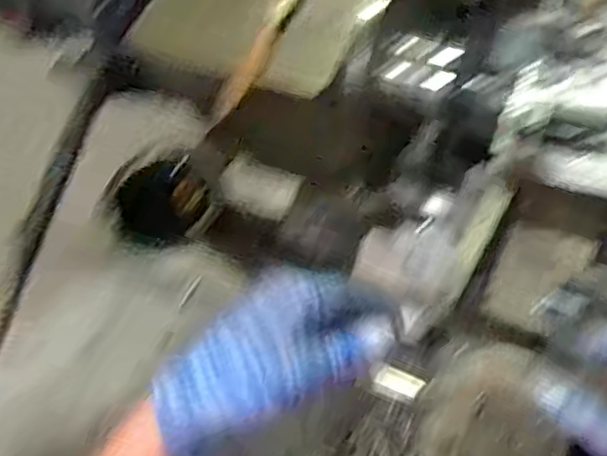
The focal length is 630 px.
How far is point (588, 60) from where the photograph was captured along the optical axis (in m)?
0.492

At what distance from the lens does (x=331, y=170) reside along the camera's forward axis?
2.480ft

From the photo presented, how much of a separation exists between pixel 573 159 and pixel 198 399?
0.980 ft

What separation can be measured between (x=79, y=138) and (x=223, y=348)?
12.14 inches

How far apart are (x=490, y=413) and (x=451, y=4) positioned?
18.80 inches

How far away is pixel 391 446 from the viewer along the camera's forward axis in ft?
1.554

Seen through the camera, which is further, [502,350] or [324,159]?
[324,159]

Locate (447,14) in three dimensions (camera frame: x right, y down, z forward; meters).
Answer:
(0.170, -0.254, 0.723)

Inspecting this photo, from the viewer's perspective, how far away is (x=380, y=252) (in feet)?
2.246

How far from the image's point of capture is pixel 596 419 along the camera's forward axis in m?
0.306

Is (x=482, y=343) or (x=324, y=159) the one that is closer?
(x=482, y=343)

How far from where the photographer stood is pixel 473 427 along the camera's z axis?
451 mm

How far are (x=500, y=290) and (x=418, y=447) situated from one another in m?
0.122

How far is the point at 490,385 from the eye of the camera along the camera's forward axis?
452mm

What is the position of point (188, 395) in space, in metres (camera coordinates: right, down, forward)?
(-0.055, 0.086, 0.395)

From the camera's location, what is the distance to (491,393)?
17.71 inches

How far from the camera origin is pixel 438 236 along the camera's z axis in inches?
25.93

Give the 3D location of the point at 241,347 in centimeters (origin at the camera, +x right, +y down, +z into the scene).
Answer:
(-2.8, 6.2, 38.8)

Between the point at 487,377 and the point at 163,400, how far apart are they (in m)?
0.207

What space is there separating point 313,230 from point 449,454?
0.353 meters
